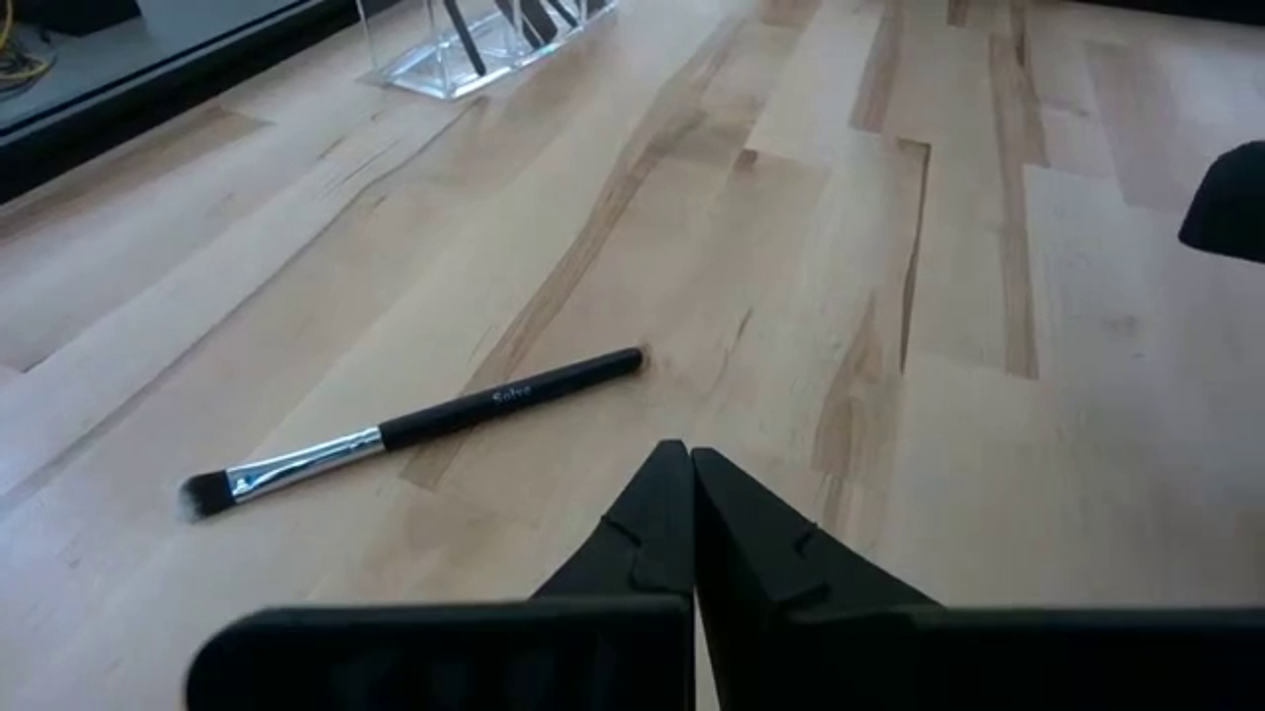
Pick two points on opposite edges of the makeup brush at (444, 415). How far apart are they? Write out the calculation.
True size ≈ 13.6 cm
Edges: (181, 503), (640, 350)
Size in pixels = √((640 - 181)² + (503 - 350)²) = 484 px
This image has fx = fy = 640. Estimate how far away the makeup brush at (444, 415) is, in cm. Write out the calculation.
Distance = focal length × true size / size in pixels = 640 × 13.6 / 484 = 18.0 cm
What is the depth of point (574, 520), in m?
0.17
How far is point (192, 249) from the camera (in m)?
0.25
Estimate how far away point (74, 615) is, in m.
0.15
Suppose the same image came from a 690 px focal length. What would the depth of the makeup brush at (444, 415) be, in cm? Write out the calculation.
Distance = focal length × true size / size in pixels = 690 × 13.6 / 484 = 19.4 cm
